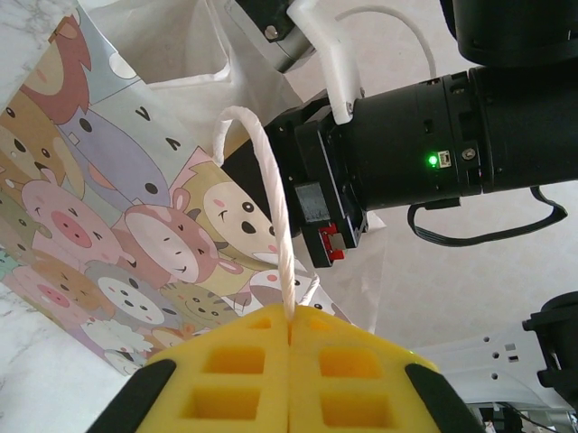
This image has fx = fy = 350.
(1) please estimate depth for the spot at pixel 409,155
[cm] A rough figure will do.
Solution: 15cm.
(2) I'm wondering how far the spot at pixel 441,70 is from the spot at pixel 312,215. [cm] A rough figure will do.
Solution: 55cm.
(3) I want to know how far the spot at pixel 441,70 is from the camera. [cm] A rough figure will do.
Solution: 58cm.
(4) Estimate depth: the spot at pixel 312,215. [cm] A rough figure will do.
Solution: 15cm.
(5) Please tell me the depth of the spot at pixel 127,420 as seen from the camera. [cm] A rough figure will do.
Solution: 5cm.
